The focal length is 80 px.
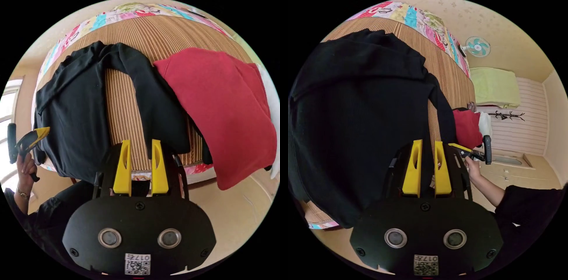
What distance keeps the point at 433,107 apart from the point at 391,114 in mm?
257

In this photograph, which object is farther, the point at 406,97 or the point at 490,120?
the point at 490,120

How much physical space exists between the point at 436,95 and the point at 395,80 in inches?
9.31

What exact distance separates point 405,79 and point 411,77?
0.112 feet

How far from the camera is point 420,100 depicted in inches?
13.64

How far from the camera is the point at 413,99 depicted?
31.6cm

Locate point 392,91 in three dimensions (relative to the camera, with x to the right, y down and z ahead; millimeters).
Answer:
(-130, -184, 243)

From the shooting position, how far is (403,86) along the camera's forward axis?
0.271 m

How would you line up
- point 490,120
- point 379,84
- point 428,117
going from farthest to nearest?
point 490,120 → point 428,117 → point 379,84

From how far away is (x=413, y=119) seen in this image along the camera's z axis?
1.076ft

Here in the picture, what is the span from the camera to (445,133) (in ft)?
1.638

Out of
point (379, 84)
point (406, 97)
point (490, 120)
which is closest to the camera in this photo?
point (379, 84)

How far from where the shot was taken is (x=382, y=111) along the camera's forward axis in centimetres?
22.8

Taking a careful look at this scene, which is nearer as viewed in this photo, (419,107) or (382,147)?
(382,147)

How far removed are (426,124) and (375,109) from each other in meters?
0.237

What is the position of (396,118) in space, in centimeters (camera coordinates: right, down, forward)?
(-11.5, -8.5, 27.0)

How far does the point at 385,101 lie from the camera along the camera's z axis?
0.230 metres

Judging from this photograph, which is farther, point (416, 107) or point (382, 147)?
point (416, 107)

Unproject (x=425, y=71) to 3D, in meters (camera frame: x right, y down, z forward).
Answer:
(-0.020, -0.377, 0.341)

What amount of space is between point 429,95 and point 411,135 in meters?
0.244

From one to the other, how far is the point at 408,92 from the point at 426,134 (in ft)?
0.672

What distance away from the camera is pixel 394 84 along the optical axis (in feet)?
0.788

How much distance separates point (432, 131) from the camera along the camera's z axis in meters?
0.446
